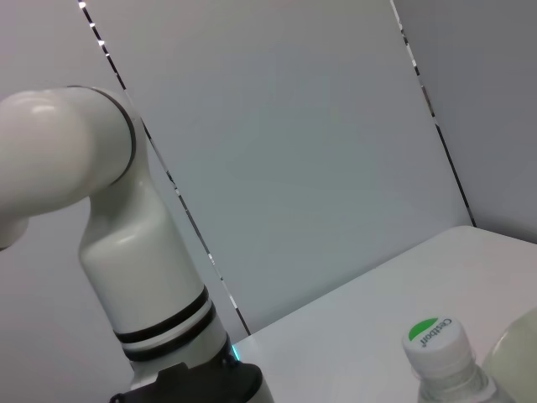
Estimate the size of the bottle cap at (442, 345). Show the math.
True span ~ 3.0 cm
Endpoints: (409, 359), (465, 336)
Span in the image = sqrt((465 - 409)**2 + (359 - 336)**2) = 61 px
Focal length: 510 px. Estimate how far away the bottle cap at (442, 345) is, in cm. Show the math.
Depth = focal length * true span / span in the image = 510 * 3.0 / 61 = 25.1 cm
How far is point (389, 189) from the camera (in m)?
0.800
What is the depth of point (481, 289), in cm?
62.2
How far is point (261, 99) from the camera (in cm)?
74.2
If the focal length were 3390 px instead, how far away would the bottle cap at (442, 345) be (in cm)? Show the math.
Depth = focal length * true span / span in the image = 3390 * 3.0 / 61 = 166.7 cm
